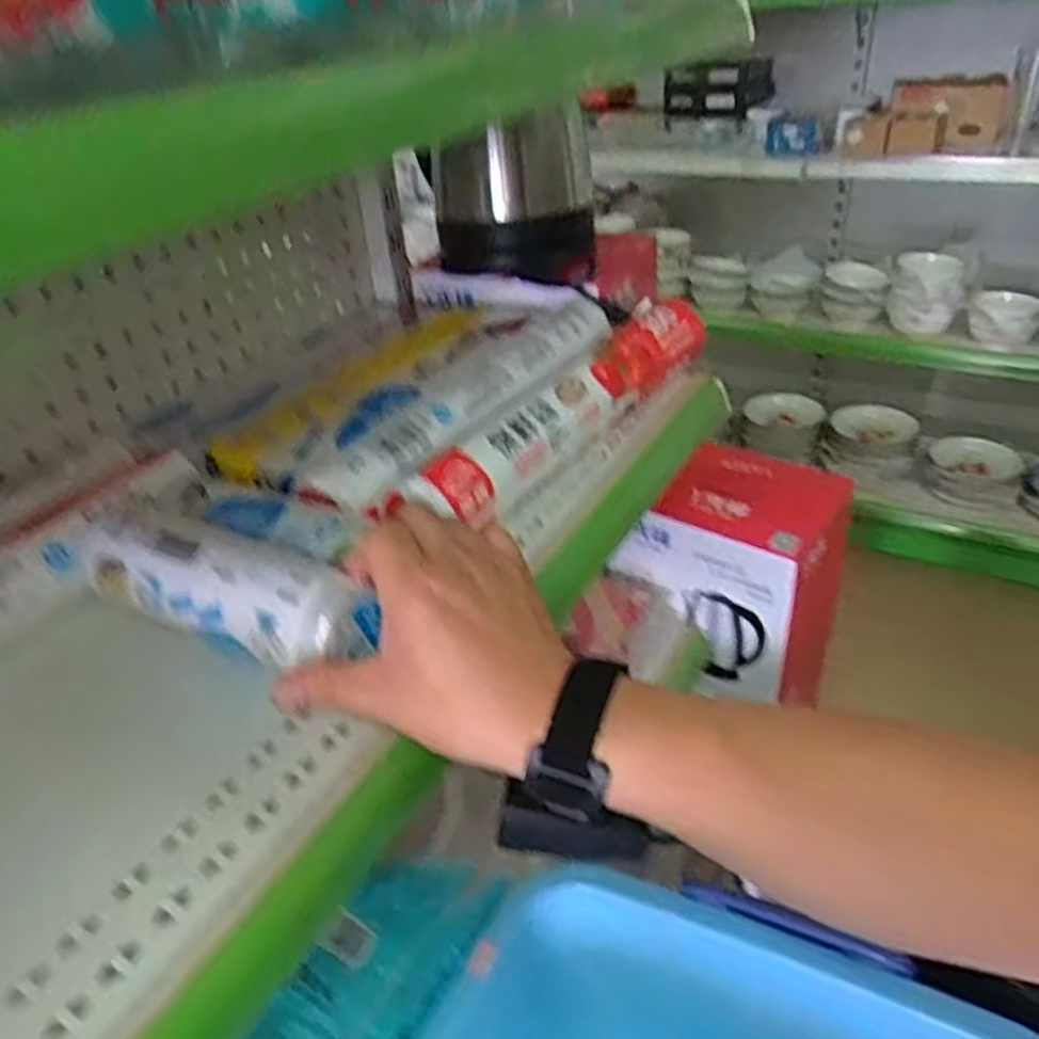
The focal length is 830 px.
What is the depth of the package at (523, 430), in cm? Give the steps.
Edges: (374, 518), (681, 300)
Real span ≈ 27.2 cm
Span in the image = √((681 − 374)² + (518 − 300)²) = 377 px
Distance = focal length × real span / span in the image = 830 × 27.2 / 377 = 59.9 cm
